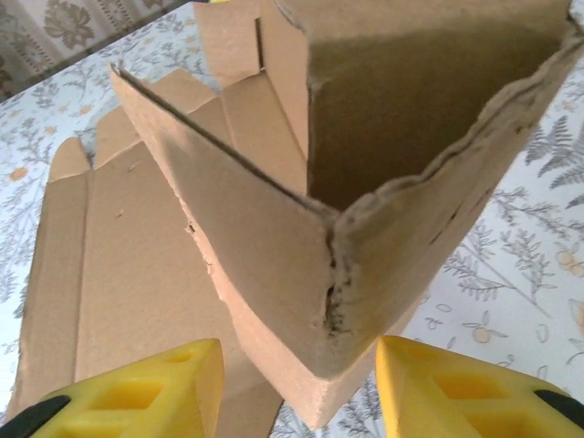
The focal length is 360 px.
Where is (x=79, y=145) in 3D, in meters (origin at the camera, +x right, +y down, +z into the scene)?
(-0.237, -0.081, 0.390)

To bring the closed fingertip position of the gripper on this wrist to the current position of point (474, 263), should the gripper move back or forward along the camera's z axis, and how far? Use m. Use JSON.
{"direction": "forward", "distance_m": 0.146}

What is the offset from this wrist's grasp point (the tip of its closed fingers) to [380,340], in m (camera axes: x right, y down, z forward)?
(0.020, -0.006, -0.007)

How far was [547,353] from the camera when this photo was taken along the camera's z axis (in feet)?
0.667

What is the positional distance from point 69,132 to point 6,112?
139 mm

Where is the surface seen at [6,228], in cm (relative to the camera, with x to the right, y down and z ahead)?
(-29.0, 1.0, 35.4)

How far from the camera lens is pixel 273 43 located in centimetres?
29.3

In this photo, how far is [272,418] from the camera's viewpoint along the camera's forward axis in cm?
21.5

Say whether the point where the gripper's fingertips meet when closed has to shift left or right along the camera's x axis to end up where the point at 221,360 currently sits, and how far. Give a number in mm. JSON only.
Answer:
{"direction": "left", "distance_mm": 20}

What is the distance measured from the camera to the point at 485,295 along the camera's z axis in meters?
0.227

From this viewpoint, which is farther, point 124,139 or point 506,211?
point 124,139

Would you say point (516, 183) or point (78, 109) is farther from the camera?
point (78, 109)

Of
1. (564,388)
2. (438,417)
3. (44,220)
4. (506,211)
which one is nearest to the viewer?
(438,417)

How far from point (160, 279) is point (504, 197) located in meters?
0.268

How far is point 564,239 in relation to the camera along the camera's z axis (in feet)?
0.772

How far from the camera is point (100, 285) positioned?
0.294 metres

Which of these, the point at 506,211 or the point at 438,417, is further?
the point at 506,211

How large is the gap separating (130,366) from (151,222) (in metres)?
0.249

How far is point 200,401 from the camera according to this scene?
74mm

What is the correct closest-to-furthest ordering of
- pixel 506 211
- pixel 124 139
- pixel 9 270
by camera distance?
pixel 506 211
pixel 9 270
pixel 124 139

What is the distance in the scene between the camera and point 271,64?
1.018 feet

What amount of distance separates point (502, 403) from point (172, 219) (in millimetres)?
282

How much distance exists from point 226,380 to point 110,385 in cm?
17.8

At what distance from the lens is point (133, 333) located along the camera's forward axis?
0.861 feet

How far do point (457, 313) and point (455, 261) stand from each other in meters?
0.036

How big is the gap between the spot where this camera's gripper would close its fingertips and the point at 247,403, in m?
0.155

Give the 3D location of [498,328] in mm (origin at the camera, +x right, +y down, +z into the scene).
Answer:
(125, 67, 216)
